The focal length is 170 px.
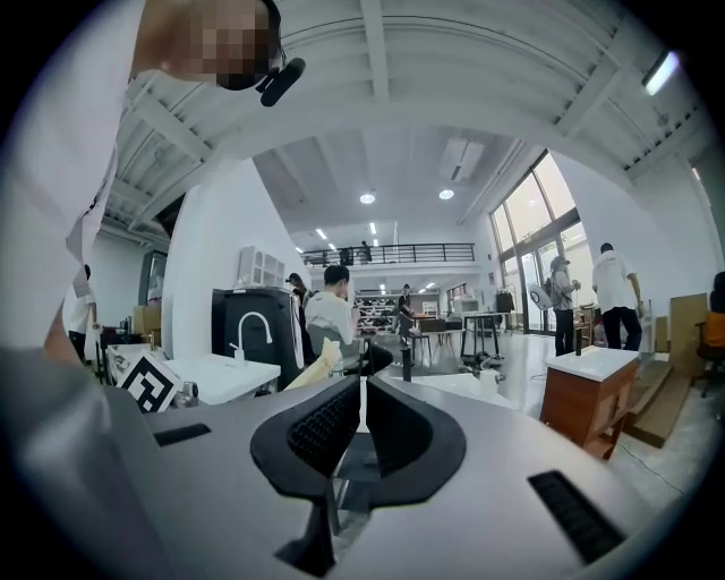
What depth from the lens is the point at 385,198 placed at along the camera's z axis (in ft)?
18.74

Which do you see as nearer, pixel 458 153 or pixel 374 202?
pixel 458 153

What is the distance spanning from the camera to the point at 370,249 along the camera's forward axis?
21.807 feet

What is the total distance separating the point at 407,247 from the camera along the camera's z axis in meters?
6.44

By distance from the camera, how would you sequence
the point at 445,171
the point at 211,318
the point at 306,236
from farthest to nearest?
the point at 306,236 > the point at 445,171 > the point at 211,318

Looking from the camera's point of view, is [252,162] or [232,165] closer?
[232,165]

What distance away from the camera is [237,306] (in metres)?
1.25

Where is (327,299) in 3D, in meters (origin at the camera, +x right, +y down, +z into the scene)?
(-0.245, 0.052, 1.166)

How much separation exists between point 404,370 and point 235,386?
0.76 metres

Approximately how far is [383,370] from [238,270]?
2685 mm

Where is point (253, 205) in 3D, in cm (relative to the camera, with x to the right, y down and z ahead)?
(-196.7, -155.0, 255.2)

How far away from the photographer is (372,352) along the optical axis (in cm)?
141.1

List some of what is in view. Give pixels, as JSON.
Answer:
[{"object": "package", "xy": [308, 370]}]

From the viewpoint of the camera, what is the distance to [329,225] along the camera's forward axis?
6.64 m

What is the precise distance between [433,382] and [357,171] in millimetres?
5864

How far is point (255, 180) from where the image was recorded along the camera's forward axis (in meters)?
2.52

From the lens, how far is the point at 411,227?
267.34 inches

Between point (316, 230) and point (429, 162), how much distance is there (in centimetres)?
472.4
